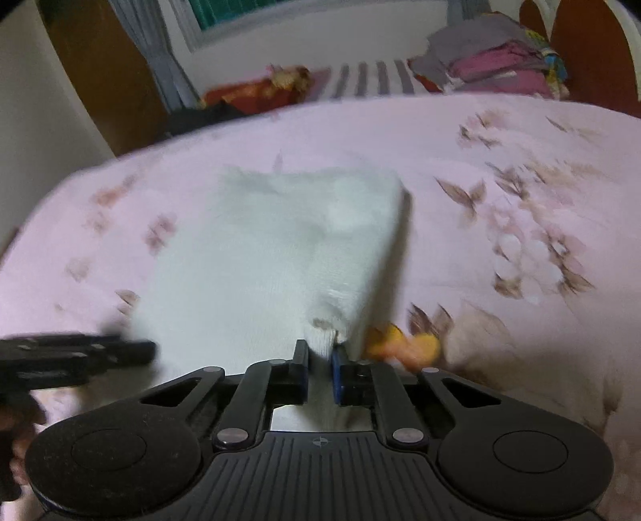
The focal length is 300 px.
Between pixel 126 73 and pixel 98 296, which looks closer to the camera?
pixel 98 296

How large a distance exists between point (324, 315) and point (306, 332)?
1.2 centimetres

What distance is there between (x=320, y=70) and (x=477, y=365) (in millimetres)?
1798

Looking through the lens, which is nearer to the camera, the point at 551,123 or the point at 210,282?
the point at 210,282

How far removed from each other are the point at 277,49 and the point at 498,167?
1779 mm

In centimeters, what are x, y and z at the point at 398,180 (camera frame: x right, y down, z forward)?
(6.3, -7.6, 22.3)

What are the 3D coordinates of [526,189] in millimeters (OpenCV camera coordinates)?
(194, -82, 221)

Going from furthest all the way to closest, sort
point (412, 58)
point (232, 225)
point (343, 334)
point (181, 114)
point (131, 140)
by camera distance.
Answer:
point (131, 140) → point (412, 58) → point (181, 114) → point (232, 225) → point (343, 334)

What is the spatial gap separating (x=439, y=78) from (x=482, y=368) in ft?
4.228

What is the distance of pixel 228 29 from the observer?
1295 mm

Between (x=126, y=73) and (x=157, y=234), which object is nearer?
(x=157, y=234)

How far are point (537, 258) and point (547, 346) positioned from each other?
7.3 cm

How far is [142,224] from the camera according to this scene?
0.329 meters

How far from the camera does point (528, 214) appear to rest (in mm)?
207

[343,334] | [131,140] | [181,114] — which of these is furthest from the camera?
[131,140]

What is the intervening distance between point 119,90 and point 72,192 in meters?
1.775

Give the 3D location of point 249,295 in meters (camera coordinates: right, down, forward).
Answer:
(-0.041, 0.011, 0.168)

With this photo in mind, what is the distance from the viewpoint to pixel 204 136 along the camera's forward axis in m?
0.459

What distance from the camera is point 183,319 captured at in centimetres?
17.3

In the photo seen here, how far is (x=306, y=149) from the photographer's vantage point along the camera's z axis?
330mm

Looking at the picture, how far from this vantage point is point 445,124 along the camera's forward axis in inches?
12.09

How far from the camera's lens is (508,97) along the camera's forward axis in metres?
0.321

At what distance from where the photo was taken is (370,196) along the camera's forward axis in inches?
7.43
